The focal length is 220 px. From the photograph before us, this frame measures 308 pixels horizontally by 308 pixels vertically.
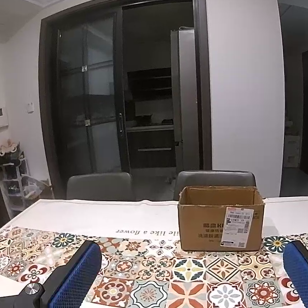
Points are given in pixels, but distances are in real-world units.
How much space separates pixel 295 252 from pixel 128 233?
697 millimetres

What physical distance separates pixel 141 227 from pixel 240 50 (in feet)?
4.654

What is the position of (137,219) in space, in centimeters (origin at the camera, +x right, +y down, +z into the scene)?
(-6.6, 24.5, 81.4)

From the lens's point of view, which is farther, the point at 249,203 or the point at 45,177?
the point at 45,177

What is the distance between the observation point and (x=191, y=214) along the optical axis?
0.556 meters

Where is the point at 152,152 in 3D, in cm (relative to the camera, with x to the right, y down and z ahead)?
(-2.5, -3.1, 374.3)

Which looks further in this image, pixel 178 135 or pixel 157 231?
pixel 178 135

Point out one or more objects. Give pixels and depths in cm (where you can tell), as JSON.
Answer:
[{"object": "white shipping label", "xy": [238, 228], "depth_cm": 52.9}, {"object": "dark sliding glass door", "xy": [123, 86]}]

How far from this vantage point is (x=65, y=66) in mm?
1885

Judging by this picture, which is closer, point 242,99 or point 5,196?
point 242,99

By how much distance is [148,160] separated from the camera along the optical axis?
12.399ft

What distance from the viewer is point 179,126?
1941 mm

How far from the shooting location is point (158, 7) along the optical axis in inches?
71.25

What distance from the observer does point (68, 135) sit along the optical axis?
203.0 centimetres

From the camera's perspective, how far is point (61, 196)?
2127mm

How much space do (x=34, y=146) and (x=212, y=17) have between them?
195.3 centimetres

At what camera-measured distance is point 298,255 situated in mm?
79

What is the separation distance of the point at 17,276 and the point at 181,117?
167.2cm
